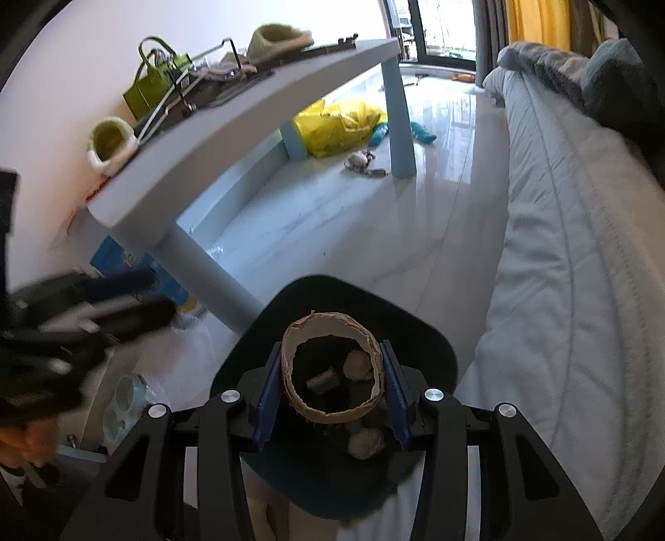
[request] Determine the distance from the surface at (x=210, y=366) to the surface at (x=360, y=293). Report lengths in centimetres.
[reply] 49.3
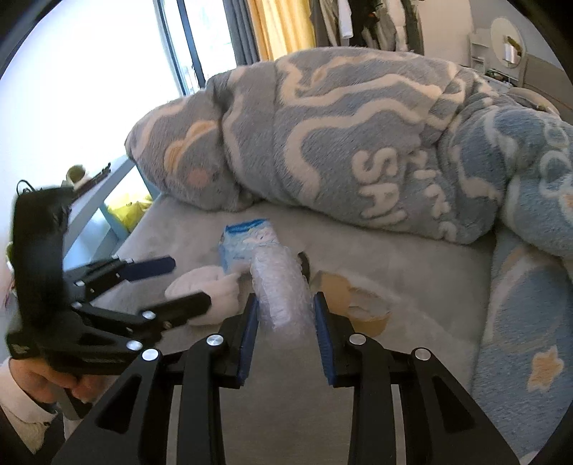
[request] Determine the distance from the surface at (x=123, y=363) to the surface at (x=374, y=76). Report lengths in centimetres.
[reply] 33.1
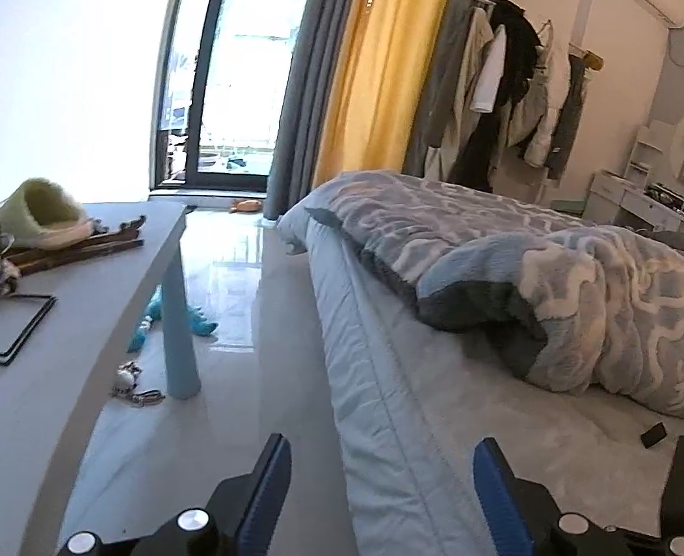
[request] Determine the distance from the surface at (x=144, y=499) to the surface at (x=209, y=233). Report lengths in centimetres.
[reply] 133.4
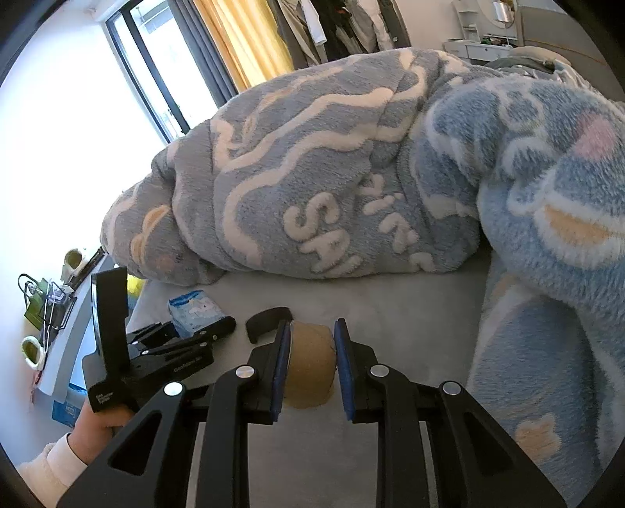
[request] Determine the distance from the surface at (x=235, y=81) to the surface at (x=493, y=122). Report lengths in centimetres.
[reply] 183.7
